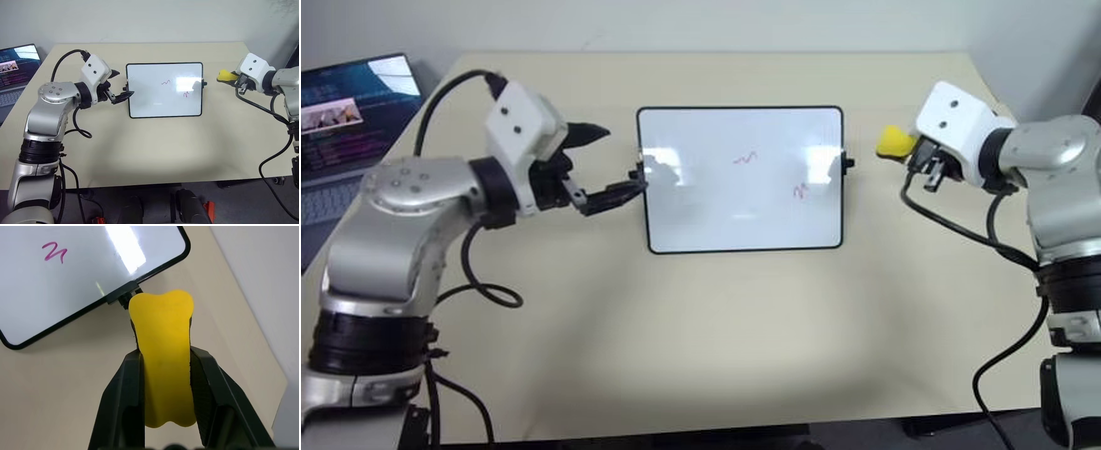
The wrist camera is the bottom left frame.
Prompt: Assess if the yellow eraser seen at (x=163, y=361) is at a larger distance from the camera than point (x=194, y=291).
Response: No

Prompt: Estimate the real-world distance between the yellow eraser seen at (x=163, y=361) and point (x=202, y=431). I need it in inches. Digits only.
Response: 1.3

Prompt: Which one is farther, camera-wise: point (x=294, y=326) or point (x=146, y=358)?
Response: point (x=294, y=326)

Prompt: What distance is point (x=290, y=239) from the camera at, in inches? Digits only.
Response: 11.5

